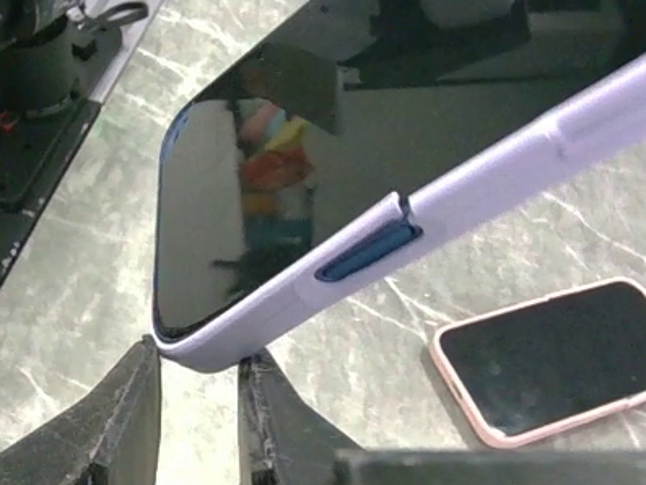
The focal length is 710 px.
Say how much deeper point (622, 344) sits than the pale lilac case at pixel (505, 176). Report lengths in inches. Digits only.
13.0

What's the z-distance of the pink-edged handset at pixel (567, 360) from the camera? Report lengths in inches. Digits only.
16.4

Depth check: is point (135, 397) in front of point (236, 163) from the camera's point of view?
Yes.

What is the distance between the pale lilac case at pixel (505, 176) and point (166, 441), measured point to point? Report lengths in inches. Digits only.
11.3

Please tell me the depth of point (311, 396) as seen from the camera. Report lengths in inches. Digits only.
15.0

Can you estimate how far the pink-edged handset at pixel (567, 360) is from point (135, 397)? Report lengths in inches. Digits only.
13.7

